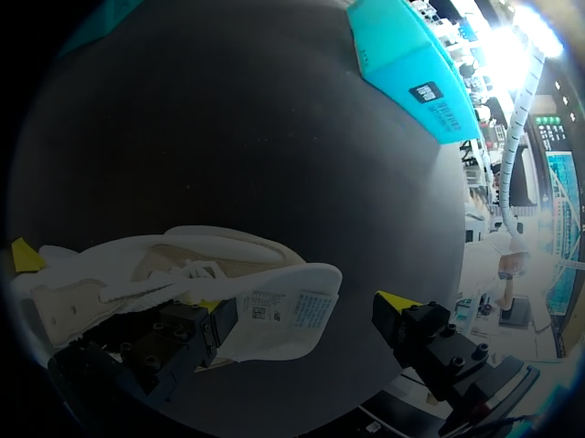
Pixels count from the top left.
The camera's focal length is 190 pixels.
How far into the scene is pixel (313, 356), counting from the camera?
20.4 cm
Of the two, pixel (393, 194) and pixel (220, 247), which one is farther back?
pixel (393, 194)
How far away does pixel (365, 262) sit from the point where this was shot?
24.2 cm
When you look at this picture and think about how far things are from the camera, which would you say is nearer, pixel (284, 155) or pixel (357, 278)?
pixel (284, 155)
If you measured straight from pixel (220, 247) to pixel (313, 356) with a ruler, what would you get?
18.5 cm
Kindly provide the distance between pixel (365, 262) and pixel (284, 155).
16.6 cm
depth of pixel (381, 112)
26.3 cm
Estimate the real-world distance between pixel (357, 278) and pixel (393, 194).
13.9 cm
